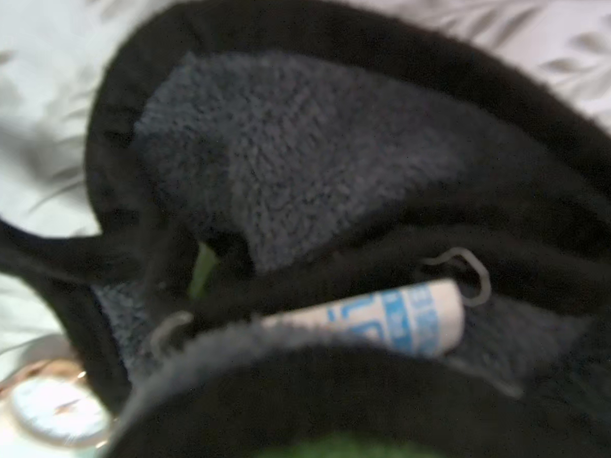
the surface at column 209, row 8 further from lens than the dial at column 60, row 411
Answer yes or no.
no
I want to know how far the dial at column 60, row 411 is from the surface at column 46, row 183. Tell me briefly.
Close to 77 millimetres.
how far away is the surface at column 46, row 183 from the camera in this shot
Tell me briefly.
About 89 millimetres.
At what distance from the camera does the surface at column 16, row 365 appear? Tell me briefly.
The depth is 114 millimetres.
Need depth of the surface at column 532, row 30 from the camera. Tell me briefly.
Looks like 71 millimetres.
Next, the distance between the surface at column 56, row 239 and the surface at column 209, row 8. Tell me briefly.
That's roughly 60 millimetres.
